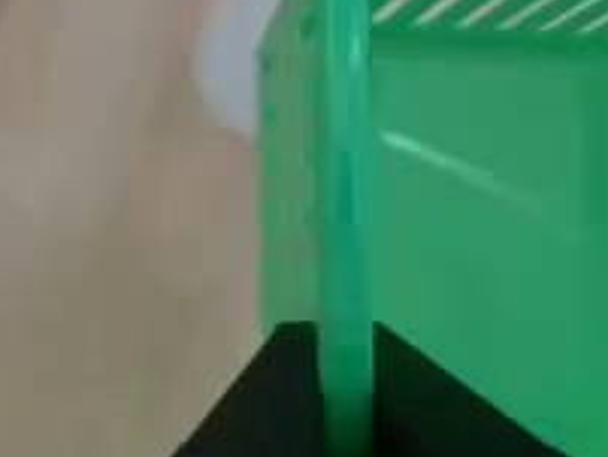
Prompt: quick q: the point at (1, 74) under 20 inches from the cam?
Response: Yes.

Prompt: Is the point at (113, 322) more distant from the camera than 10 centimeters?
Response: Yes.

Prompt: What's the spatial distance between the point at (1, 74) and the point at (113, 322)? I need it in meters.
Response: Roughly 0.071 meters.

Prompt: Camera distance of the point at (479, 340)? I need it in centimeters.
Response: About 17.4 centimeters.

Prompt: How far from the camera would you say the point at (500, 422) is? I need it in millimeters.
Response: About 80 millimeters.

